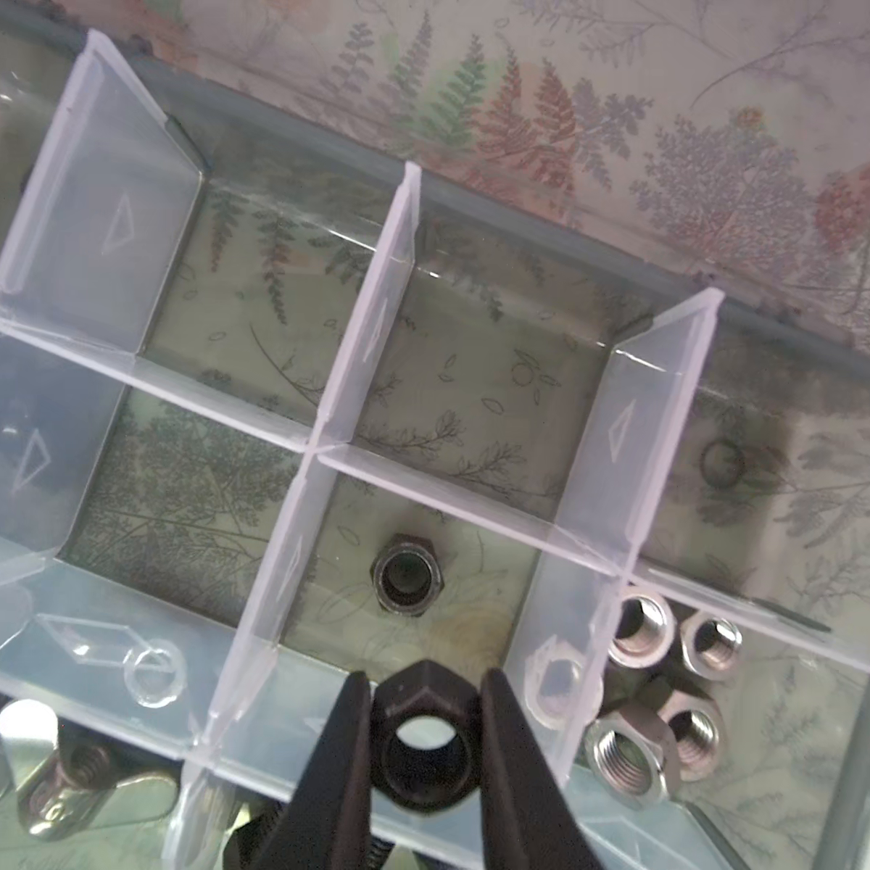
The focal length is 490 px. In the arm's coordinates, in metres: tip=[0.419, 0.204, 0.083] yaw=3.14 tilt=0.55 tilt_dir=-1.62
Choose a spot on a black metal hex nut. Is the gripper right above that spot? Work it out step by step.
Black metal hex nut: pixel (422, 784)
Going straight down, the gripper lands at: (422, 704)
Gap right in the picture: about -0.001 m
Gap up in the picture: about -0.009 m
Picture right, in the arm's axes = (cos(yaw), sin(yaw)) = (cos(3.14), sin(3.14)) = (-1.000, 0.002)
Picture up, in the arm's axes = (-sin(yaw), cos(yaw)) = (-0.002, -1.000)
Move = gap right * picture right + gap up * picture up = -0.001 * (-1.000, 0.002) + (-0.009) * (-0.002, -1.000) = (0.001, 0.009) m
New position = tip + move = (0.419, 0.204) + (0.001, 0.009) = (0.420, 0.213) m
Distance to move = sqrt(0.001^2 + 0.009^2) = 0.009 m
Lined up (within 0.02 m)? 0.009 < 0.02, so yes
